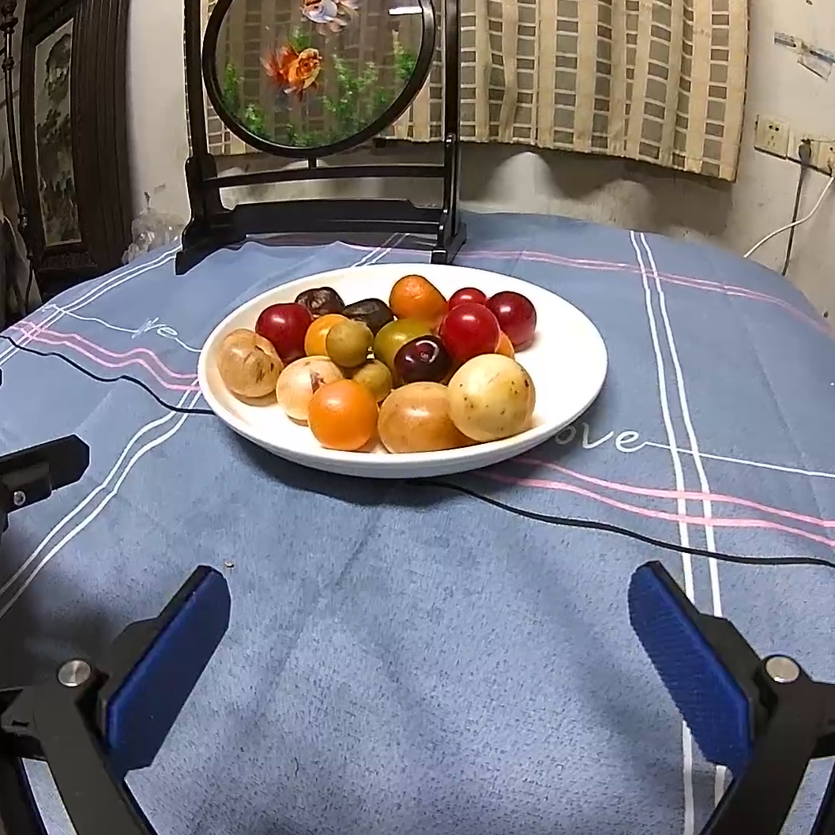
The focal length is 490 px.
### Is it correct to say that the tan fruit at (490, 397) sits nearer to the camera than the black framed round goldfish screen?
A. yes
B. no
A. yes

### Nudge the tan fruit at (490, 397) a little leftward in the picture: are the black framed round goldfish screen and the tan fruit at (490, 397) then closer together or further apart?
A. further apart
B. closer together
B. closer together

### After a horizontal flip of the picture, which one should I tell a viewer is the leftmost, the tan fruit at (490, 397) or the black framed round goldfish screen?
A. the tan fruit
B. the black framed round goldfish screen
A. the tan fruit

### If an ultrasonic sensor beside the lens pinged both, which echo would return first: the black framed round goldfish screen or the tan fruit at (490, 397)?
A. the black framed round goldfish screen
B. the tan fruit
B. the tan fruit

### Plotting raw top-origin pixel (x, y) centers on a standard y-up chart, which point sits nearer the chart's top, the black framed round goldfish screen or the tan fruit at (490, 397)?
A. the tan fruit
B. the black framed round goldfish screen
A. the tan fruit

